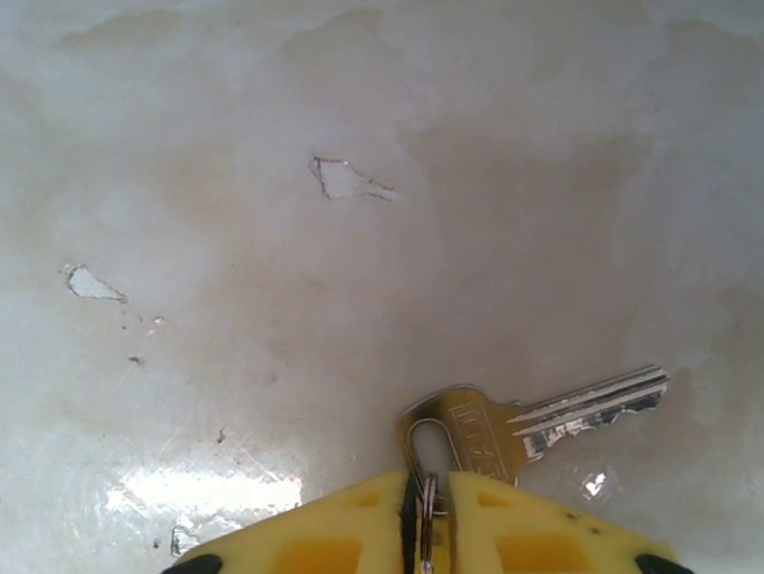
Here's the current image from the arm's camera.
Q: how much do we translate the arm in the plane perpendicular to the gripper's axis to target the key
(Unit: mm)
A: 13 mm right and 2 mm up should do it.
Q: How far away along the pointing direction is the key from the gripper fingertips, in mm?
A: Something like 12 mm.
